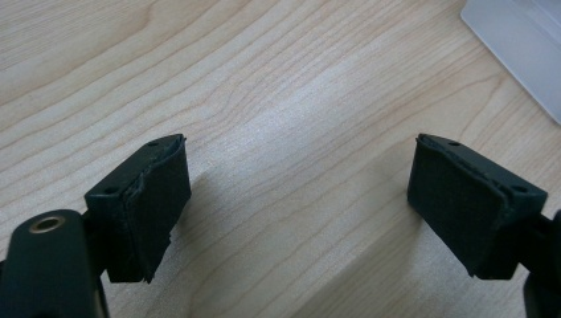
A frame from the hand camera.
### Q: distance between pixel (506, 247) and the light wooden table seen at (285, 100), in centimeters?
8.6 centimeters

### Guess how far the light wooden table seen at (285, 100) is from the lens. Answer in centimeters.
11.8 centimeters

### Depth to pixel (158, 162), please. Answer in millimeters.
75 millimeters

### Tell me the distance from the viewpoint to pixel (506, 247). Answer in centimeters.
5.9 centimeters

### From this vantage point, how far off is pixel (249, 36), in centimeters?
13.2 centimeters

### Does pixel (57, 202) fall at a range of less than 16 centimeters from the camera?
Yes

